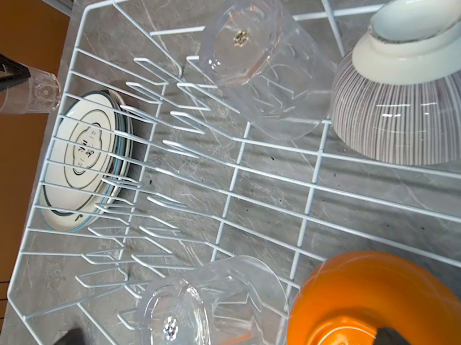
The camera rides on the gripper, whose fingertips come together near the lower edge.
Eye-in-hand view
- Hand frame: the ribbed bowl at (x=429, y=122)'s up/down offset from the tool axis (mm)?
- That's 36 mm up, gripper frame.
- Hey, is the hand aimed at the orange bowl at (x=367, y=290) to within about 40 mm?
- No
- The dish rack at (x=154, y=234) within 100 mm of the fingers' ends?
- No
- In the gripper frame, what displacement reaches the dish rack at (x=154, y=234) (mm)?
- Move the gripper 90 mm left, 148 mm down and 242 mm forward.
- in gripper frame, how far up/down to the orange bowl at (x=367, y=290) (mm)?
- The gripper should go 44 mm down.
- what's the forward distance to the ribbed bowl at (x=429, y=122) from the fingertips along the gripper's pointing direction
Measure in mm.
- Around 95 mm to go.
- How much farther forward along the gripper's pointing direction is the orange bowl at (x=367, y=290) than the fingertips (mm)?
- I'd say 60 mm.
